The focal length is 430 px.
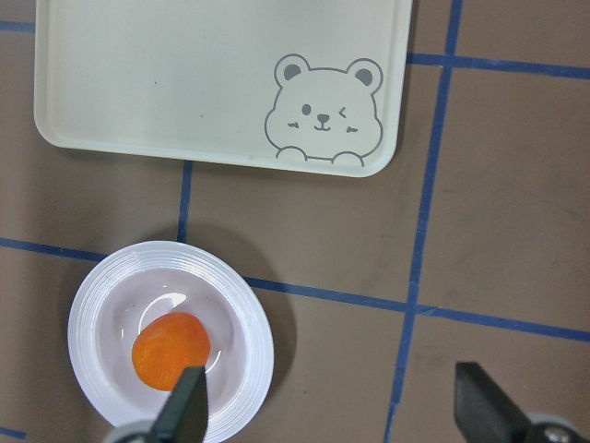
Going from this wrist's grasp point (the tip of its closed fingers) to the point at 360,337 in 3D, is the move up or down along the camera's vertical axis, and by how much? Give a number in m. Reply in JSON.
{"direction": "down", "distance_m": 0.060}

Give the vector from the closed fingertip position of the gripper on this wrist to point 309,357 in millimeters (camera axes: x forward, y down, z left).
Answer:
(287, 84, -1)

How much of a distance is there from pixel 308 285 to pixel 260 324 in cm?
6.2

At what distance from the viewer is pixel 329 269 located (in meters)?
0.43

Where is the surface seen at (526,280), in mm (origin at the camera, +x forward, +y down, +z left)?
(405, 55, -217)

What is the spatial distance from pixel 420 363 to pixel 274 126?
0.909 ft

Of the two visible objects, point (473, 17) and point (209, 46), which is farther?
point (209, 46)

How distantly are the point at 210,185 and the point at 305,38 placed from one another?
17.2cm

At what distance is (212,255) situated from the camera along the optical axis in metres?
0.42

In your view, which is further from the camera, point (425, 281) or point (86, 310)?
point (86, 310)

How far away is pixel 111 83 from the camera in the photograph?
0.45 m

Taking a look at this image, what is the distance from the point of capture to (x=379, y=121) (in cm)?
40.9

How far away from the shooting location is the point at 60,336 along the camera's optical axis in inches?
19.42

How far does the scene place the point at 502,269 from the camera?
0.41 m

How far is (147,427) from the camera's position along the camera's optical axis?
45.8 centimetres

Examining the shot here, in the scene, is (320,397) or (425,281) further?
(320,397)

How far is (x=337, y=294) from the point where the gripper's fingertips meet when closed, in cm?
27.7

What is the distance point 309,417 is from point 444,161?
297 millimetres

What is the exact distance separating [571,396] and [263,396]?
298 mm

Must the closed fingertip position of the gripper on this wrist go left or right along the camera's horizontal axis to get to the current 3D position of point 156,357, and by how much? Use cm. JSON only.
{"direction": "left", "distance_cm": 14.4}

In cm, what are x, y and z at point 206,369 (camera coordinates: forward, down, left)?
(46.0, 15.9, 9.7)

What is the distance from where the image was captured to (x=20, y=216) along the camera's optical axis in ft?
1.59

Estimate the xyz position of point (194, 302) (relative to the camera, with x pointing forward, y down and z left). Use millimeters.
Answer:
(449, 84, 108)

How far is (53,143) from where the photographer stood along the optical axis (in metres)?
0.46

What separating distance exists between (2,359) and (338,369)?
15.80 inches
